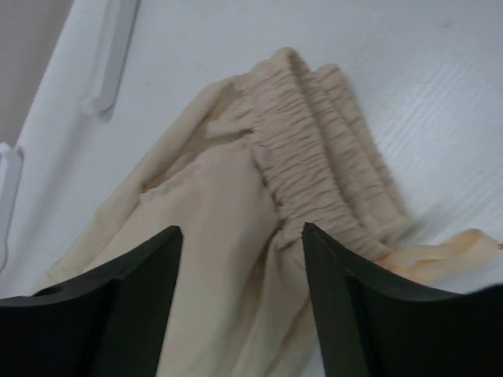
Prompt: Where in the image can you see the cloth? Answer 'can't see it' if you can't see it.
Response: (220, 236)

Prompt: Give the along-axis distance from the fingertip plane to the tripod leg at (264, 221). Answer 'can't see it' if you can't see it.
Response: can't see it

